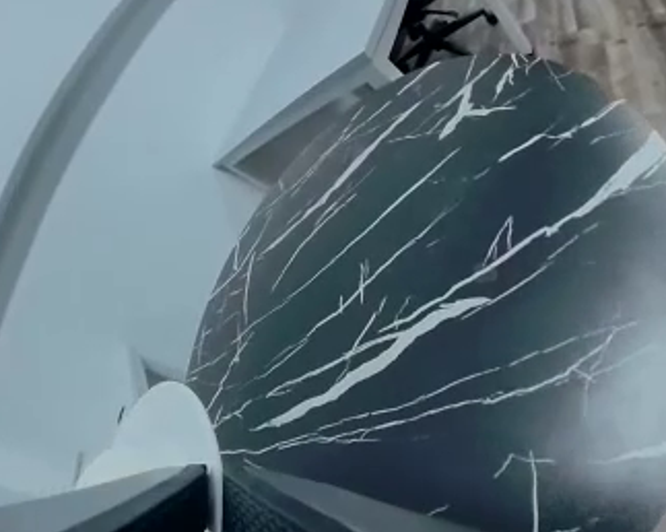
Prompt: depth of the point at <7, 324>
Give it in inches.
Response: Approximately 32.3 in.

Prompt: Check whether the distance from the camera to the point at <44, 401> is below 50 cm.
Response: no

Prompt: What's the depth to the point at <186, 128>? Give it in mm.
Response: Looks like 1298 mm.

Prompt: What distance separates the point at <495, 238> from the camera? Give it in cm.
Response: 28.7 cm.

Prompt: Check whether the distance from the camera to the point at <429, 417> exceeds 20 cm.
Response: yes

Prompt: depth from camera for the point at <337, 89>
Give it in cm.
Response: That's 73.2 cm.

